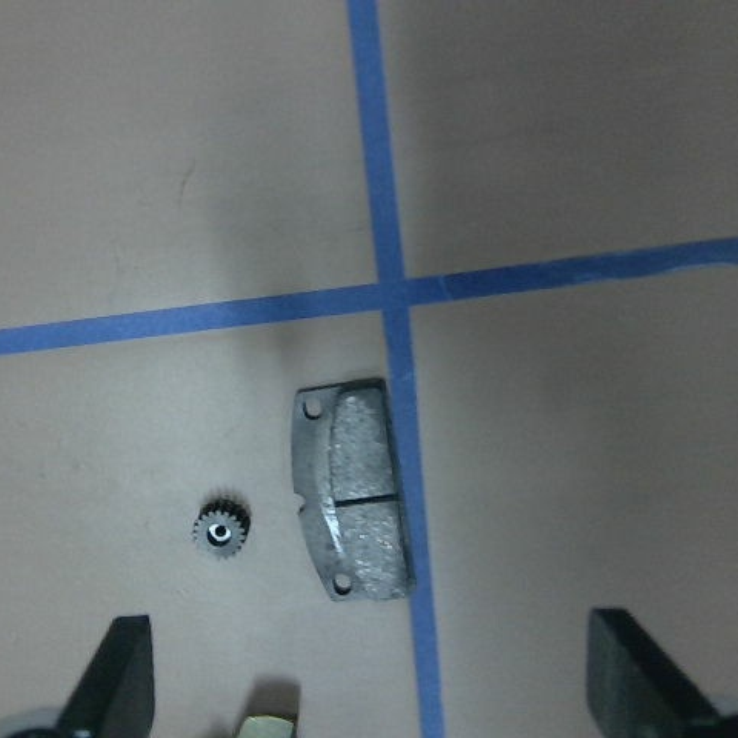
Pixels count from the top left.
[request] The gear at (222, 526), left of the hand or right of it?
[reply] left
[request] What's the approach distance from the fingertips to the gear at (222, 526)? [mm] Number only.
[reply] 125
